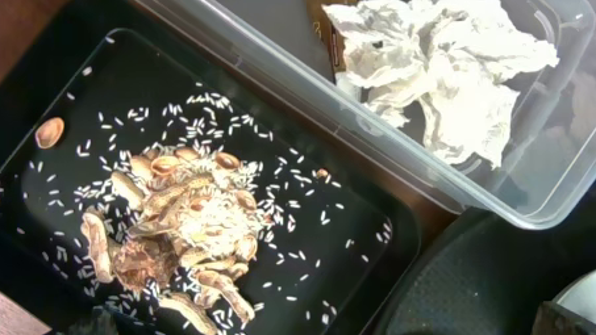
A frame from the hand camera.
Estimate the distance that separates the spot at (76, 62) and the spot at (105, 34). In inches, please. Roughly is fine. Use a full sentence.
The straight-line distance between the spot at (76, 62) and the spot at (105, 34) is 1 inch.

Please estimate how far the spot at (67, 153) lies from the spot at (512, 191). In inches, please. Roughly is fine. Use a full sentence.
distance from the spot at (67, 153) to the spot at (512, 191) is roughly 12 inches

What depth would a depth sensor at the camera report for the spot at (76, 62), in inches? Roughly is fine. Use a full sentence.
Seen from the camera, the spot at (76, 62) lies at a depth of 12 inches.

